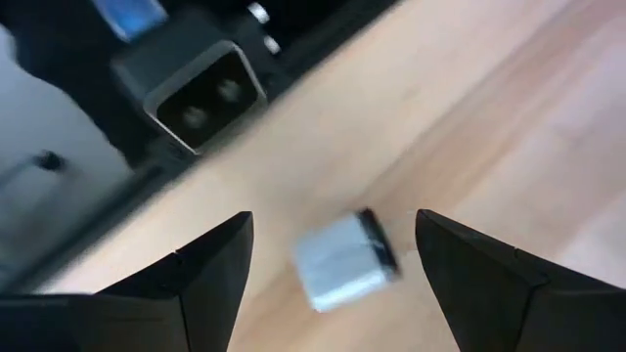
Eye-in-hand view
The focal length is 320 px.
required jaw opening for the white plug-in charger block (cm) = 3.5
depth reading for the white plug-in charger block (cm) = 11.5
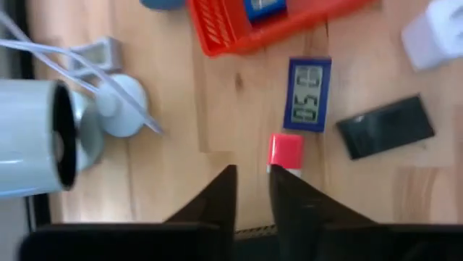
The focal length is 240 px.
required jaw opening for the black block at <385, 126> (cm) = 3.3
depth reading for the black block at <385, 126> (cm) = 18.2
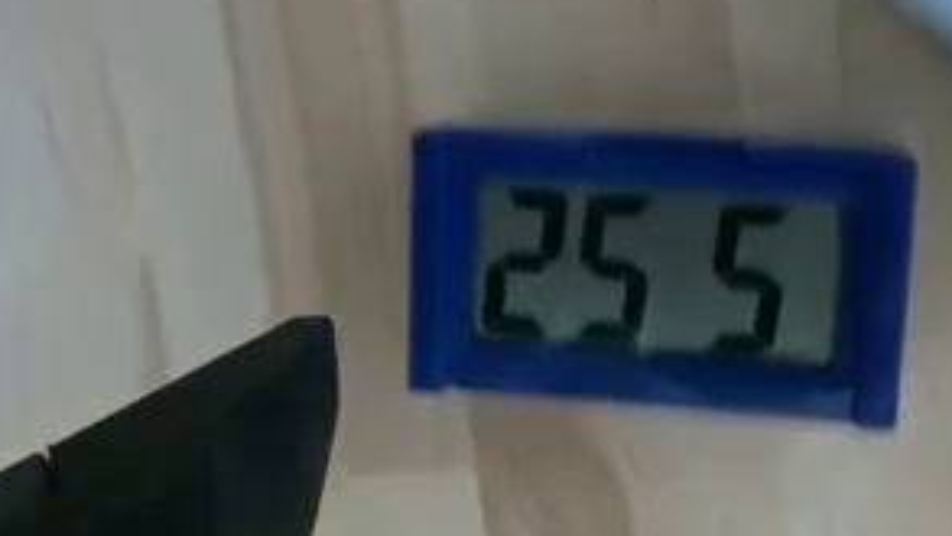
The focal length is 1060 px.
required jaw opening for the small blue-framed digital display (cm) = 3.4
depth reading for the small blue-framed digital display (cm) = 13.2
